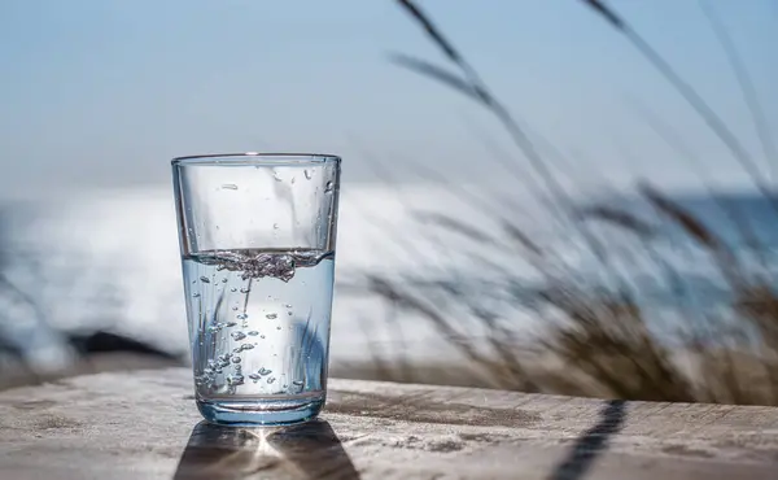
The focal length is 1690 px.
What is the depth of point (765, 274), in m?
1.12
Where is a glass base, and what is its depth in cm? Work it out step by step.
Position in the image: (261, 411)
Opposite edges: (200, 413), (320, 409)
Apparent size = √((320 - 200)² + (413 - 409)²) = 120 px
Actual size ≈ 5.7 cm
Distance from the camera = focal length × actual size / apparent size = 1690 × 5.7 / 120 = 80.3 cm
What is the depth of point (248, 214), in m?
0.78
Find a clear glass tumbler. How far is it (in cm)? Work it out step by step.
Position in the image: (258, 280)
Opposite edges: (256, 153), (261, 423)
Apparent size = √((261 - 256)² + (423 - 153)²) = 270 px
Actual size ≈ 12.5 cm
Distance from the camera = focal length × actual size / apparent size = 1690 × 12.5 / 270 = 78.2 cm
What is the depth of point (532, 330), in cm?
116.7
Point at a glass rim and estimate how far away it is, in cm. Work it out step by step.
Position in the image: (256, 158)
Opposite edges: (170, 161), (340, 158)
Apparent size = √((340 - 170)² + (161 - 158)²) = 170 px
Actual size ≈ 7.9 cm
Distance from the camera = focal length × actual size / apparent size = 1690 × 7.9 / 170 = 78.5 cm
